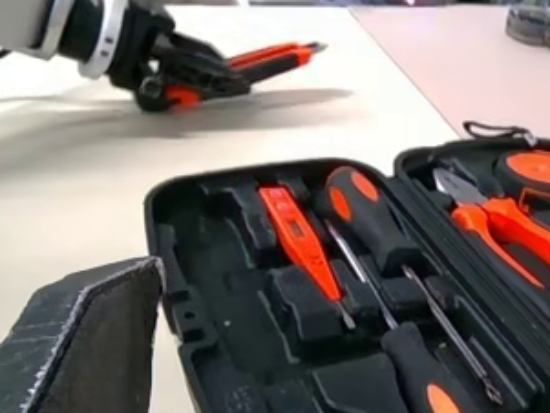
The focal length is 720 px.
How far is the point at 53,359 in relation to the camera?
67 millimetres

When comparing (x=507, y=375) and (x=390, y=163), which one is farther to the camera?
(x=390, y=163)

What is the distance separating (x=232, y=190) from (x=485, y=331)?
0.551ft

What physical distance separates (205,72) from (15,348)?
488mm

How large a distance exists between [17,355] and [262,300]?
28.7 cm

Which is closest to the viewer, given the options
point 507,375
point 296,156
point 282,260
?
point 507,375

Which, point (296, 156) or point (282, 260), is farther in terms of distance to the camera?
point (296, 156)

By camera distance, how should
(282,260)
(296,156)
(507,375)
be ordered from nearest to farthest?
(507,375) < (282,260) < (296,156)

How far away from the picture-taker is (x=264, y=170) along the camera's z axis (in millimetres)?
427

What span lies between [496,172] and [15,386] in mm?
418

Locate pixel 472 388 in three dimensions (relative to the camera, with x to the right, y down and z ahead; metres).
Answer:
(0.085, 0.077, 0.297)

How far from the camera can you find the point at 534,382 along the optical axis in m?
0.290

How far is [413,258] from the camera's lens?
0.368 meters

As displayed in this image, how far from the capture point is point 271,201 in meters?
0.407

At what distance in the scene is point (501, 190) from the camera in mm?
430

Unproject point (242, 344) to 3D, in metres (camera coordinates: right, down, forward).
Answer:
(-0.014, 0.062, 0.324)

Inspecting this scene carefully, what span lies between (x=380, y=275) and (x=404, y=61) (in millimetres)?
402

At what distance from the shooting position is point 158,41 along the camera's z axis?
20.68 inches

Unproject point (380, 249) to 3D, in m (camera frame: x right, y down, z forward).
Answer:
(0.056, 0.022, 0.370)

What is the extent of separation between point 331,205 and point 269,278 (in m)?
0.076

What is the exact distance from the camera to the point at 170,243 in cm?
38.1

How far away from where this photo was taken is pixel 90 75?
20.33 inches
